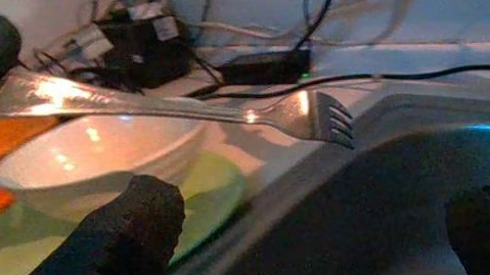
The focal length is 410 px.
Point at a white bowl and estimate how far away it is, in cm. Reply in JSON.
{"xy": [76, 166], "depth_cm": 36.8}
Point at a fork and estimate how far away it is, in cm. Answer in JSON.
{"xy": [307, 115], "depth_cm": 22.1}
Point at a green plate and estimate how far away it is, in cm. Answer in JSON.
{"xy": [20, 236], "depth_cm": 35.1}
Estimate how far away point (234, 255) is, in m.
0.292
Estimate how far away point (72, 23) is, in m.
0.787
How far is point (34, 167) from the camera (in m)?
0.343
